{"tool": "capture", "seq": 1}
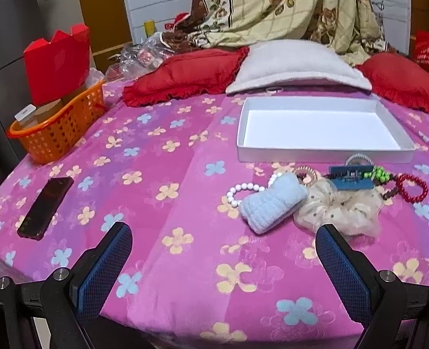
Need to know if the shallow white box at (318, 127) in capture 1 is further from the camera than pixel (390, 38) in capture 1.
no

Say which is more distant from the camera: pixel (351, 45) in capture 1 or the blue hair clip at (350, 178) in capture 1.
pixel (351, 45) in capture 1

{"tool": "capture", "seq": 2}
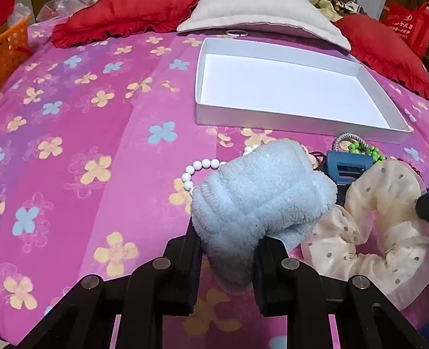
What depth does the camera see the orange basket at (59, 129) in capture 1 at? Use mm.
479 millimetres

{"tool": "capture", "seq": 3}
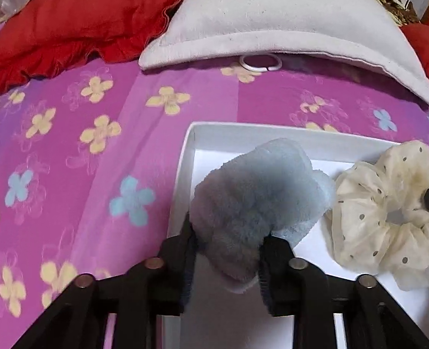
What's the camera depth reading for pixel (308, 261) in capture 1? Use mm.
246 millimetres

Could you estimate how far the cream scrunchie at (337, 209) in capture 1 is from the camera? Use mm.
245 millimetres

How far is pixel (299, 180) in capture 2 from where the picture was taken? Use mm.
94 millimetres

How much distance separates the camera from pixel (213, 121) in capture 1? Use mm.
525 millimetres

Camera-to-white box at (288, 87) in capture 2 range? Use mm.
351 millimetres

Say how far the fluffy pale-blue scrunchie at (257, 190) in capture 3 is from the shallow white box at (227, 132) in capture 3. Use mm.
95 millimetres

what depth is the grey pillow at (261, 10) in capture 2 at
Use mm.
433 millimetres

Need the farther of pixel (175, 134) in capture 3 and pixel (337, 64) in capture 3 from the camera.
pixel (337, 64) in capture 3

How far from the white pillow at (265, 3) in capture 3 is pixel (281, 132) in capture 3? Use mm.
153 millimetres

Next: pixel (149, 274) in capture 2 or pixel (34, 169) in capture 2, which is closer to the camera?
pixel (149, 274) in capture 2

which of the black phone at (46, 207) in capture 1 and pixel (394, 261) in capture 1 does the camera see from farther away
the black phone at (46, 207) in capture 1

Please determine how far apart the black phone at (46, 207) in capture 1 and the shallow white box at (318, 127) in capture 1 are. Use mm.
576 millimetres

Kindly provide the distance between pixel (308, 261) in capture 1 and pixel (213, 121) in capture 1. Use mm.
374 millimetres

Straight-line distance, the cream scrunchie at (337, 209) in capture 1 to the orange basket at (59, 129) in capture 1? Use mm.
593 millimetres

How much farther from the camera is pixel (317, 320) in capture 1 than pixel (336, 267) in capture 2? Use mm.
47 millimetres

